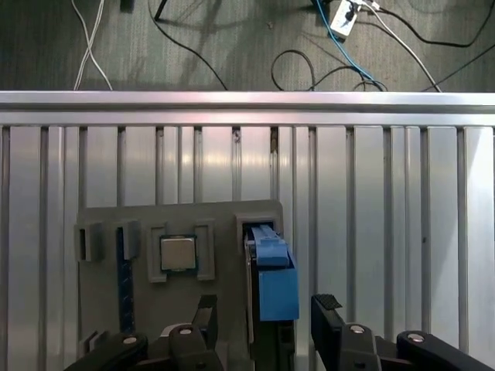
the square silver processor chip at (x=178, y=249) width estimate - 3.3 cm
